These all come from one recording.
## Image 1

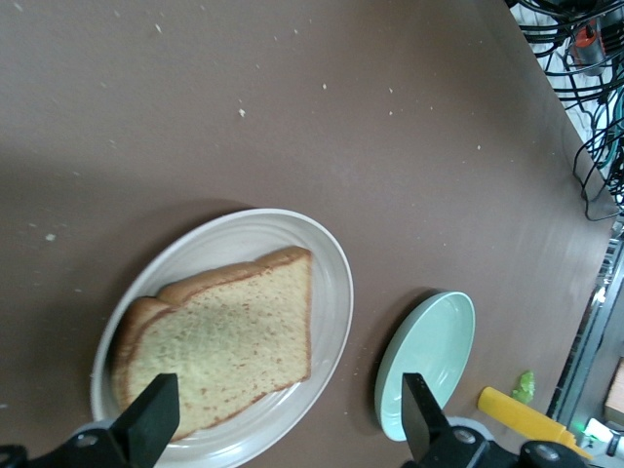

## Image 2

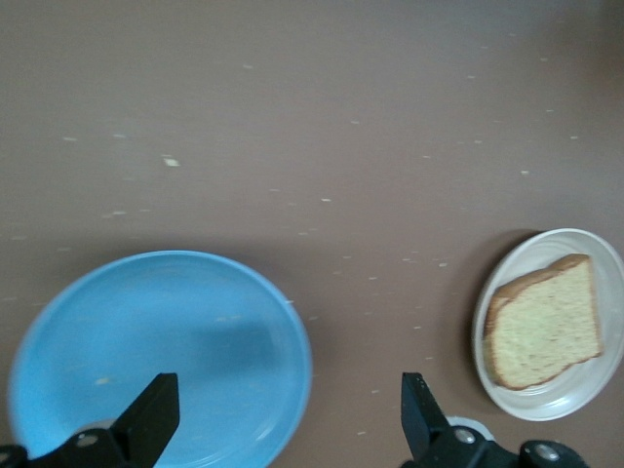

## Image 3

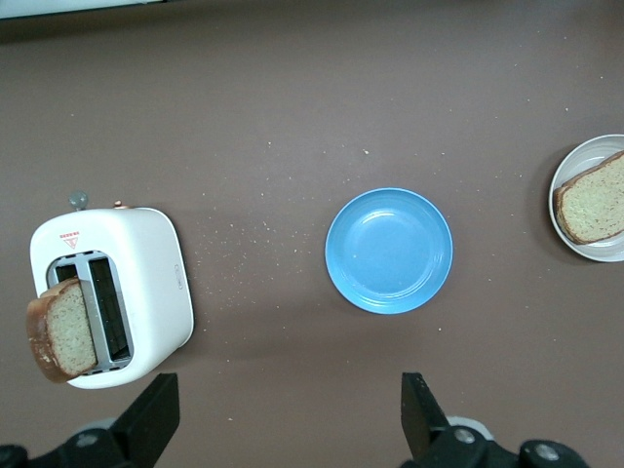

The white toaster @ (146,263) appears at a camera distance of 48.2cm.
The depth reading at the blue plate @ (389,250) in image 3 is 60.3cm.
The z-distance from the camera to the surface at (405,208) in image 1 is 38.8cm.
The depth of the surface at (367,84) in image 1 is 30.7cm.
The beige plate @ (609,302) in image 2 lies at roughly 40.7cm from the camera.
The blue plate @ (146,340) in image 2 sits 28.0cm from the camera.
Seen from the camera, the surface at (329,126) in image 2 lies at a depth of 31.1cm.
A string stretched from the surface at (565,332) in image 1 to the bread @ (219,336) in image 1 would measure 117.2cm.
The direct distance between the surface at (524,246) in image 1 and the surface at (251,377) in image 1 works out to 56.6cm.
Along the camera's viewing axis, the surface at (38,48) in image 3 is 59.6cm out.
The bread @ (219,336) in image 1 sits 25.0cm from the camera.
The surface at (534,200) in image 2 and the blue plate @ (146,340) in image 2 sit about 37.9cm from each other.
